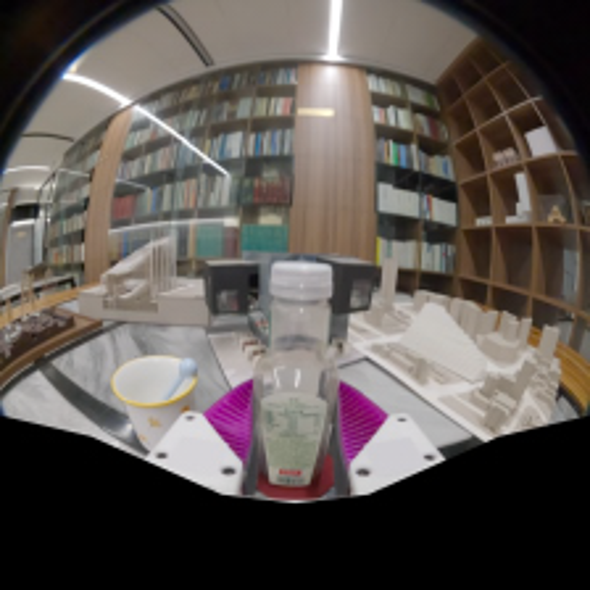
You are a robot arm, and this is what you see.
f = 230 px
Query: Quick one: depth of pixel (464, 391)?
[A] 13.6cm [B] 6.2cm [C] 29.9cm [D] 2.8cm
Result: C
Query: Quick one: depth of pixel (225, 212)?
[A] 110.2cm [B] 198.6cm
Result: B
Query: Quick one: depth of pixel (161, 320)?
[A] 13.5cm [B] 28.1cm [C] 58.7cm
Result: C
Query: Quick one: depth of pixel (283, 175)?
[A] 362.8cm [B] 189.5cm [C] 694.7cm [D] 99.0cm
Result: B
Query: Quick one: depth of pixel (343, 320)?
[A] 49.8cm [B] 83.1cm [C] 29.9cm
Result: A
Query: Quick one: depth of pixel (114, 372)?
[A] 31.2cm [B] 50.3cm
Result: A
